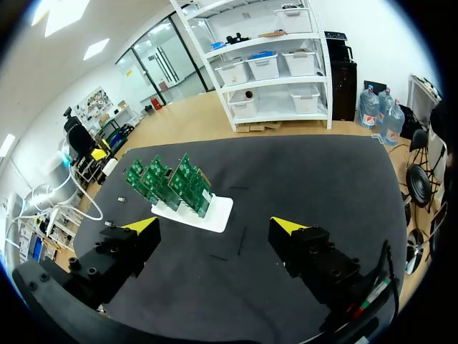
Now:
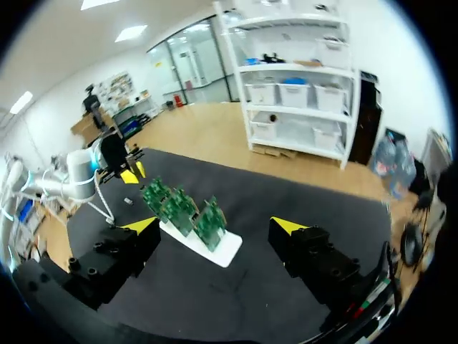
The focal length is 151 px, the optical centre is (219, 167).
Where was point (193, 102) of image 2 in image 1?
[171, 101]
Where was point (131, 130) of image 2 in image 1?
[117, 143]
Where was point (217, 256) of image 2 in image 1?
[211, 223]
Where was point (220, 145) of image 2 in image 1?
[205, 134]
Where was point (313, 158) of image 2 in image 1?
[298, 125]
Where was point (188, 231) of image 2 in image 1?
[177, 204]
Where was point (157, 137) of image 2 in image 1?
[143, 142]
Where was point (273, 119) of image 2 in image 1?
[249, 95]
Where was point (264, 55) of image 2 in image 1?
[227, 37]
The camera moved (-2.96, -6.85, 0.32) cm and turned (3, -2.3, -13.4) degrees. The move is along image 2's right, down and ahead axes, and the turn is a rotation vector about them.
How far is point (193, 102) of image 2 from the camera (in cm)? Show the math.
Match in image 1: (171, 101)
Lens distortion: too large to triangulate
Depth ≈ 421.5 cm
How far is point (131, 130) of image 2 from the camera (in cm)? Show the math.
Match in image 1: (117, 143)
Lens distortion: too large to triangulate
Depth ≈ 339.3 cm
